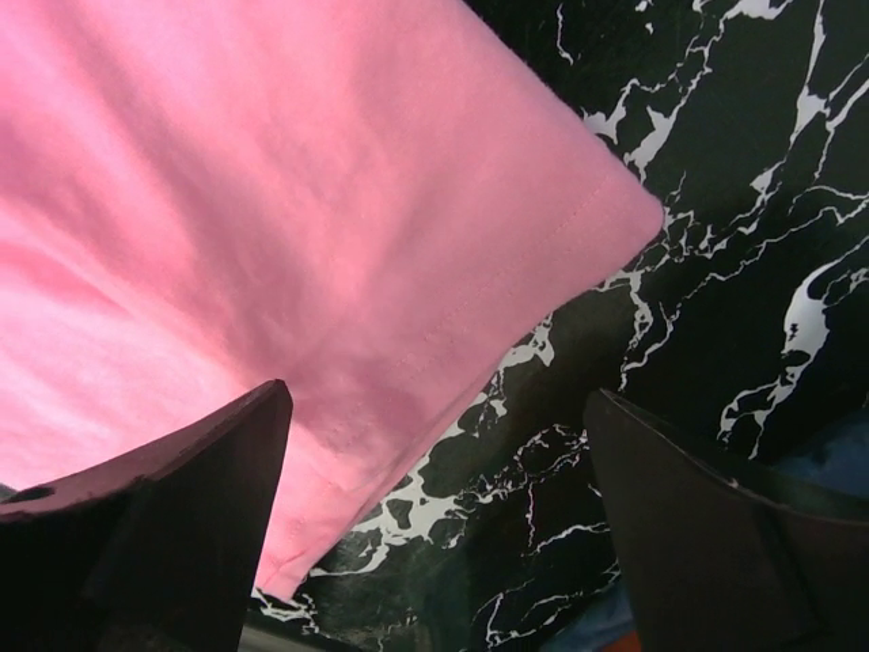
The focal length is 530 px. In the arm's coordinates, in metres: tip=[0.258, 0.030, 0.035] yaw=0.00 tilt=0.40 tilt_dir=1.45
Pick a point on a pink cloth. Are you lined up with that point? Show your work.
Pink cloth: at (333, 197)
Spot straight below the gripper: (431, 373)
Error right in the picture: about -0.025 m
Error up in the picture: about 0.054 m
Picture right, in the arm's axes = (cos(yaw), sin(yaw)) = (cos(0.00), sin(0.00)) = (1.000, 0.000)
Picture up, in the arm's axes = (-sin(yaw), cos(yaw)) = (0.000, 1.000)
Move = error right * picture right + error up * picture up = -0.025 * (1.000, 0.000) + 0.054 * (0.000, 1.000) = (-0.025, 0.054) m
Goal = tip + move = (0.258, 0.030) + (-0.025, 0.054) = (0.233, 0.084) m
Distance to move = sqrt((-0.025)^2 + 0.054^2) = 0.060 m
Lined up (within 0.02 m)? 0.060 >= 0.02, so no
